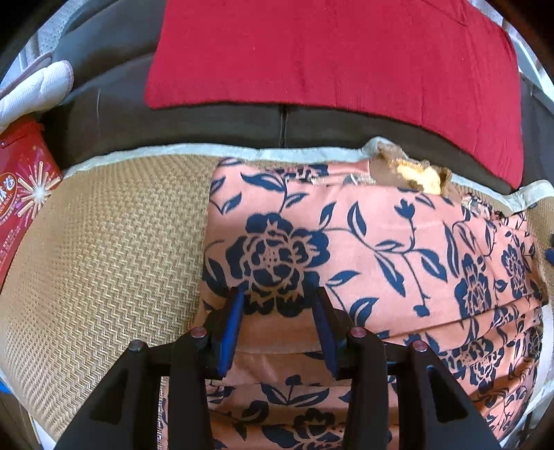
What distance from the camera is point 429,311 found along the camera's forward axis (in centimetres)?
12.1

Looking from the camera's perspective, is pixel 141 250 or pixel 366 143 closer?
pixel 141 250

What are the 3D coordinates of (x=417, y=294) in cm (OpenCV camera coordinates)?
(10.4, 4.2, 12.8)

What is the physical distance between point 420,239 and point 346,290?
8.0cm

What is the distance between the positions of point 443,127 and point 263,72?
26.2cm

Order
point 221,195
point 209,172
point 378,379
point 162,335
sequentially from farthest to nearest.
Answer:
point 209,172, point 221,195, point 162,335, point 378,379

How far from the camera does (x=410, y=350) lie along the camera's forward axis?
6.5 cm

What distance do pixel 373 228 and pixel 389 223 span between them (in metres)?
0.016

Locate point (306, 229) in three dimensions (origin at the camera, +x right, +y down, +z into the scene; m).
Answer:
(0.022, -0.006, 0.151)

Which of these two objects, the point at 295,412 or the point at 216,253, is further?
the point at 216,253

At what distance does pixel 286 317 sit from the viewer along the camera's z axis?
12.6cm

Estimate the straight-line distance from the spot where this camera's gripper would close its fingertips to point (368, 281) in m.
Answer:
0.064

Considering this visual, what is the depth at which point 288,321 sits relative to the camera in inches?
4.92

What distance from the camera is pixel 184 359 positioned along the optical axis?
0.203 ft

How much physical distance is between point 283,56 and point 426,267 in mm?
271

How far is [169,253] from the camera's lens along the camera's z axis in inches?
6.80

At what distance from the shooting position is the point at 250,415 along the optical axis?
0.098m

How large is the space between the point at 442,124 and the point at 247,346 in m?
0.358

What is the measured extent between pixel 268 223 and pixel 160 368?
119 millimetres

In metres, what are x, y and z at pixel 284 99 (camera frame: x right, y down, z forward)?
(0.010, -0.163, 0.216)

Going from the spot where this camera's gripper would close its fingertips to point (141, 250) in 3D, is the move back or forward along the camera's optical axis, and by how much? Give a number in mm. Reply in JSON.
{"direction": "forward", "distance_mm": 41}

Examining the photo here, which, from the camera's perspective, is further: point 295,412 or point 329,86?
point 329,86

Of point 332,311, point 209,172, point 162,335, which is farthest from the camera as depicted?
point 209,172

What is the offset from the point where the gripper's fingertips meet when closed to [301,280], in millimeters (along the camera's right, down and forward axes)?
(17, -6, 5)

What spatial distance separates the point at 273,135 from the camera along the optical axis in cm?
24.9

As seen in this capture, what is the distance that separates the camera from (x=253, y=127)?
24.1 centimetres

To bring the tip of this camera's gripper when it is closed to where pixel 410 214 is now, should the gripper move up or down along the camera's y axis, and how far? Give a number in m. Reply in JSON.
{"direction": "up", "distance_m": 0.054}
